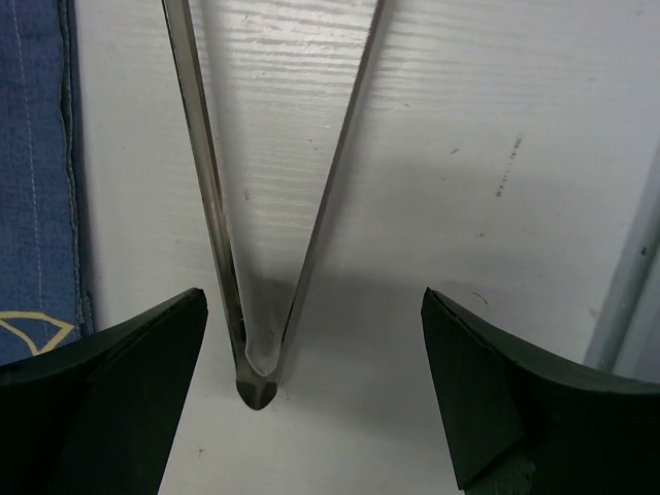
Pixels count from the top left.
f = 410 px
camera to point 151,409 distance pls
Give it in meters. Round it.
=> ~0.10 m
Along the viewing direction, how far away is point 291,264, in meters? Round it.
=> ~0.18 m
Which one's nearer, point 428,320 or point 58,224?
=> point 428,320
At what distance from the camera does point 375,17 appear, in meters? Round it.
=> ~0.15 m
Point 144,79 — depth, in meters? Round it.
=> ~0.16 m
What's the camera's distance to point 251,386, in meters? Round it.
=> ~0.18 m
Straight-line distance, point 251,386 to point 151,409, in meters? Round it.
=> ~0.08 m
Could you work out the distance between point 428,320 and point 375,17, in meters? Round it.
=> ~0.11 m
